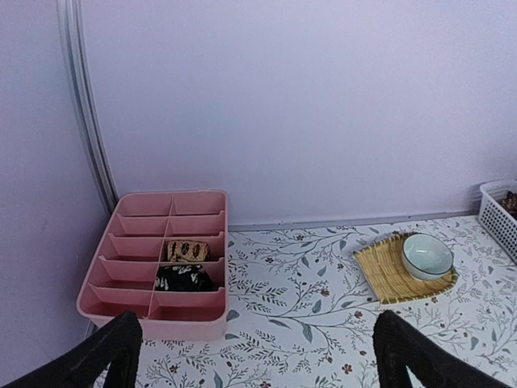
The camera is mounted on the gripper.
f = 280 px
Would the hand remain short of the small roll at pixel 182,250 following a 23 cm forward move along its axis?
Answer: Yes.
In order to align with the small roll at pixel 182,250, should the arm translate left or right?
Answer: Left.
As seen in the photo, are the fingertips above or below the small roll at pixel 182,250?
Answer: Below.
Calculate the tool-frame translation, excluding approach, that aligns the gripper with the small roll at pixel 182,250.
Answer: Left 12.9 cm, down 20.4 cm.
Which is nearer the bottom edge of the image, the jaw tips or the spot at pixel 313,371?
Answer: The spot at pixel 313,371.
